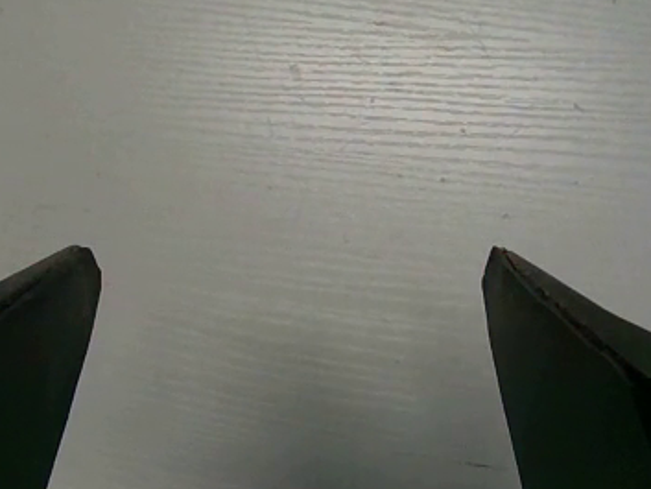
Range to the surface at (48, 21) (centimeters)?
25.6cm

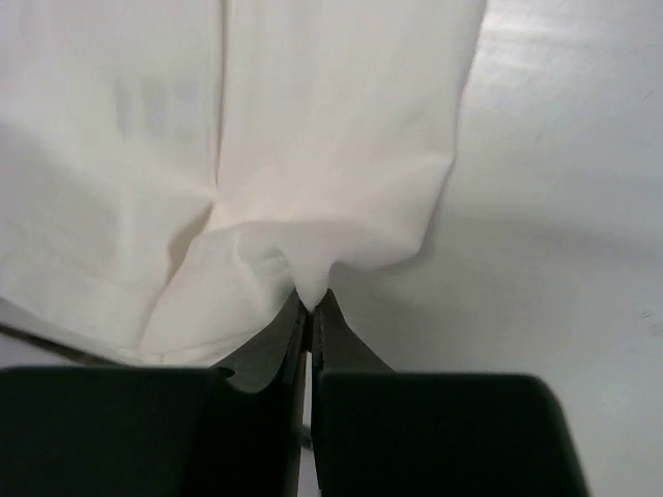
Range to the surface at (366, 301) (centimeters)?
18.6cm

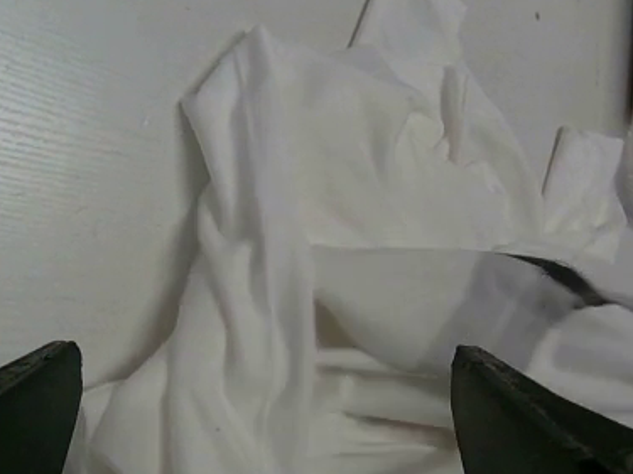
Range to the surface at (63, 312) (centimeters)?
26.4cm

